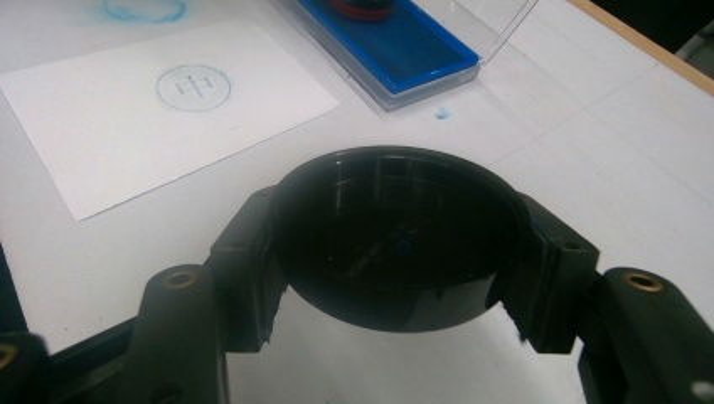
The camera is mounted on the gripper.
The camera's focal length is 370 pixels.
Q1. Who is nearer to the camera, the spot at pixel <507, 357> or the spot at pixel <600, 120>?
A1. spot at pixel <507, 357>

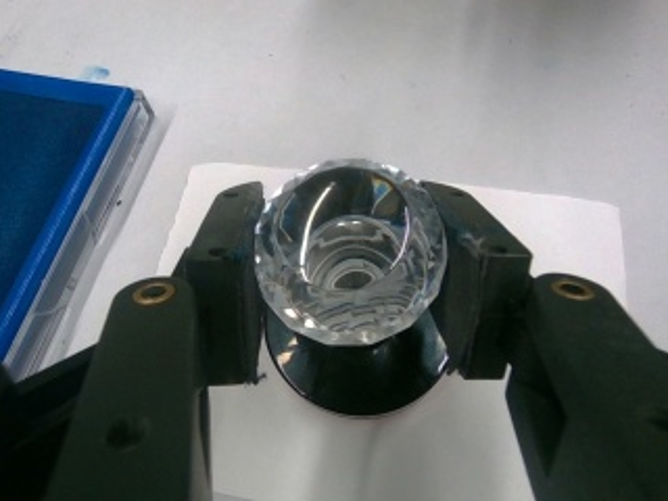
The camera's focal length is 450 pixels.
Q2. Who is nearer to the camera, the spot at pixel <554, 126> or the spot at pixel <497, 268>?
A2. spot at pixel <497, 268>

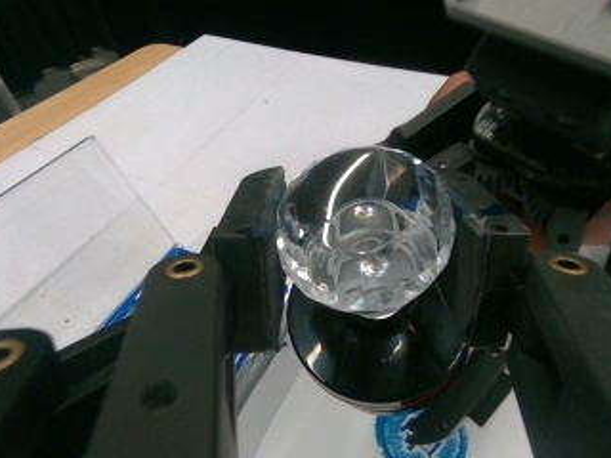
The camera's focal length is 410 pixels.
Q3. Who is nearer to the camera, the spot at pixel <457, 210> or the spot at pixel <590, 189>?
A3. spot at pixel <457, 210>

